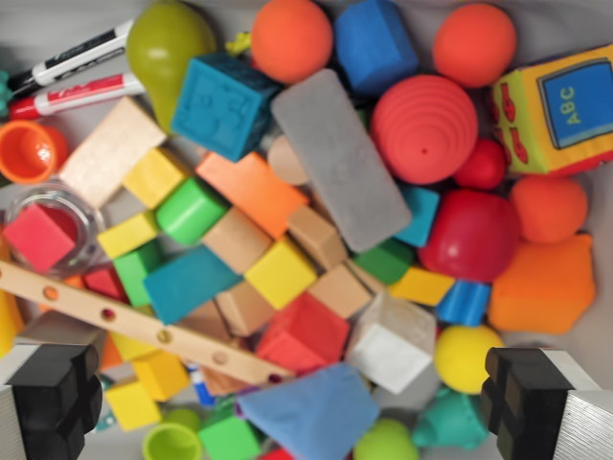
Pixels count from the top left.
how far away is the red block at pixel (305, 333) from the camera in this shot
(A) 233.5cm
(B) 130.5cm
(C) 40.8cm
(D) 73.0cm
C

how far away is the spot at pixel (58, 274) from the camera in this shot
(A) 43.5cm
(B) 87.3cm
A

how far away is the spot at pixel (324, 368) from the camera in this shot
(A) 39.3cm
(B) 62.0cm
A

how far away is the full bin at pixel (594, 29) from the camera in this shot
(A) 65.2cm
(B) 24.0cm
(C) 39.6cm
C

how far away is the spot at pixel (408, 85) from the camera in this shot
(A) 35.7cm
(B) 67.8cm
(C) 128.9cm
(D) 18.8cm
A

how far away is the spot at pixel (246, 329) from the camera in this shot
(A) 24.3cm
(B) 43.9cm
B

